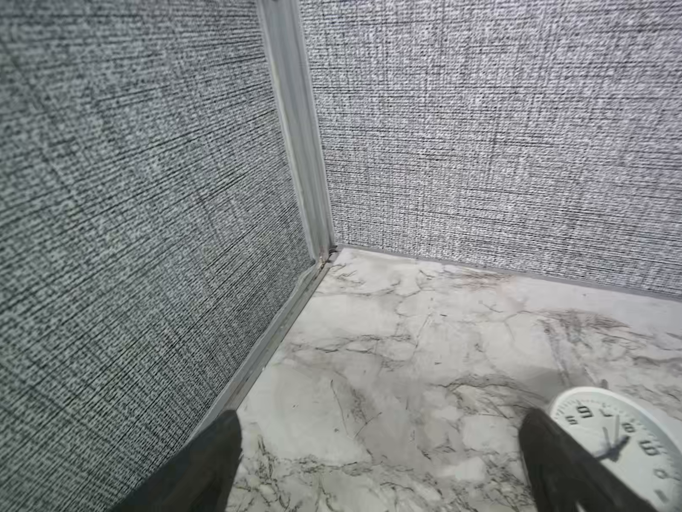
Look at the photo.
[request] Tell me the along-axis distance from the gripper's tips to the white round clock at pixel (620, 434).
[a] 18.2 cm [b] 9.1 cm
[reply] b
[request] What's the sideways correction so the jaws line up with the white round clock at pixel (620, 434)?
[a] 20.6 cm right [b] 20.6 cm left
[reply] a
